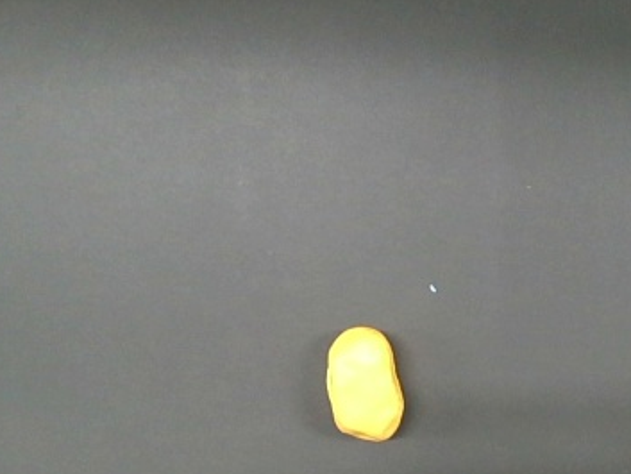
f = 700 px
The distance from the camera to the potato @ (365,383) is 54.2 cm.
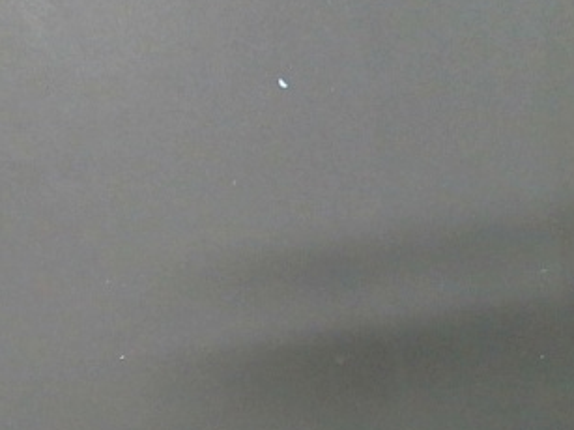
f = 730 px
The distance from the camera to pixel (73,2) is 47.3 cm.
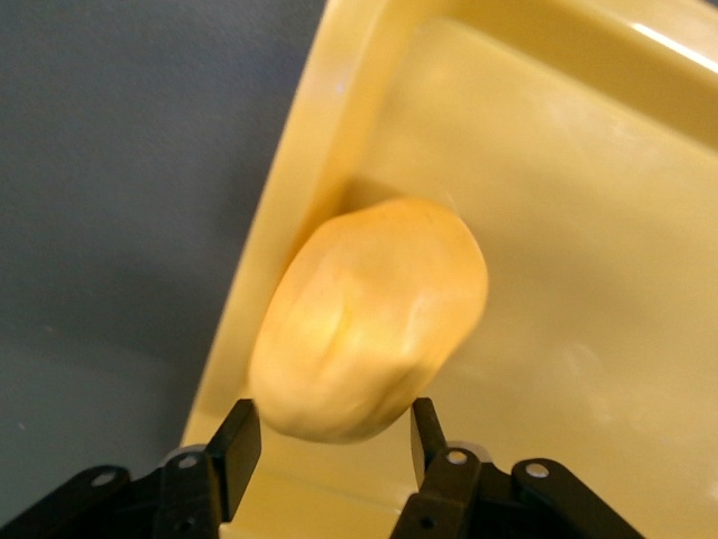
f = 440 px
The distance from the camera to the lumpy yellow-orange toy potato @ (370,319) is 12.1 cm.
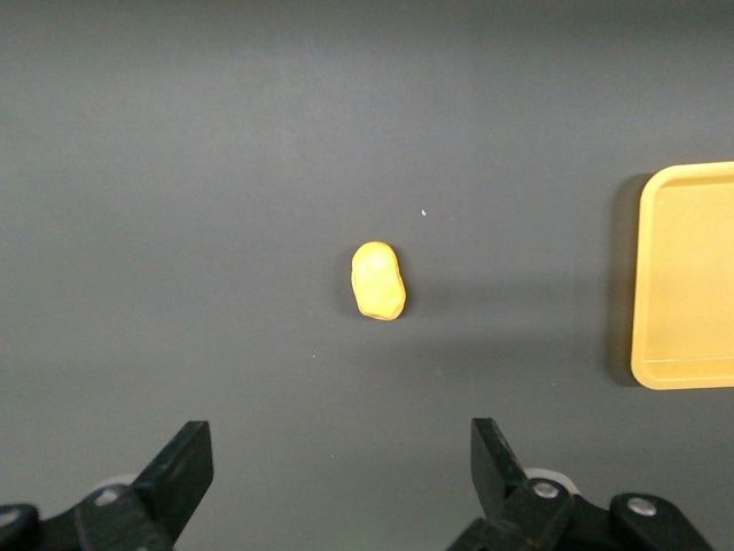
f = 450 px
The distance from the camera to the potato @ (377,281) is 50.7 cm.
